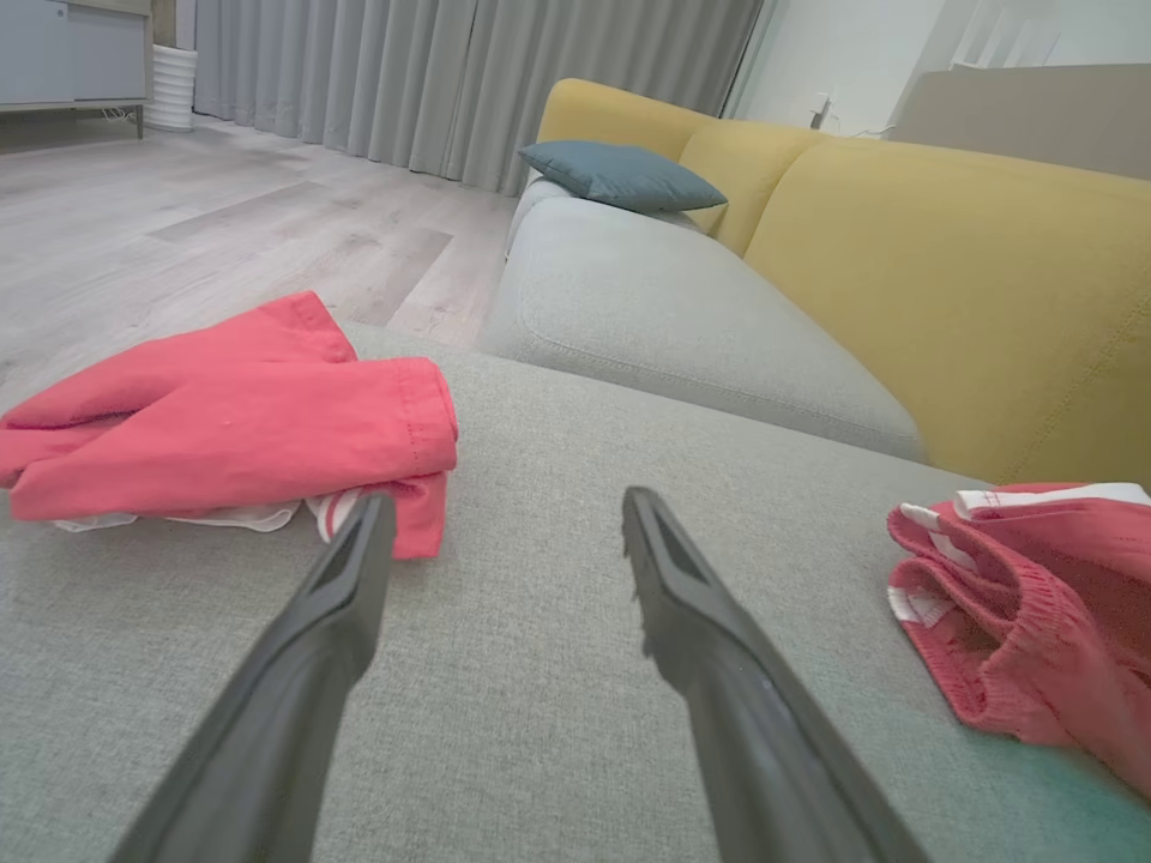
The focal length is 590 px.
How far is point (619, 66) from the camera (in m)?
3.239
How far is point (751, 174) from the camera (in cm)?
167.0
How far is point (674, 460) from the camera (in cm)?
38.9
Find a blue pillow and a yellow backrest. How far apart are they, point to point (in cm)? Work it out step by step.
Blue pillow: at (619, 177), depth ≈ 161.9 cm
Yellow backrest: at (996, 275), depth ≈ 72.6 cm
Offset across the image ≈ 62.9 cm
Depth offset = 161.9 - 72.6 = 89.3 cm
Distance = sqrt(offset across the image^2 + depth offset^2) = sqrt(62.9^2 + 89.3^2) = 109.2 cm
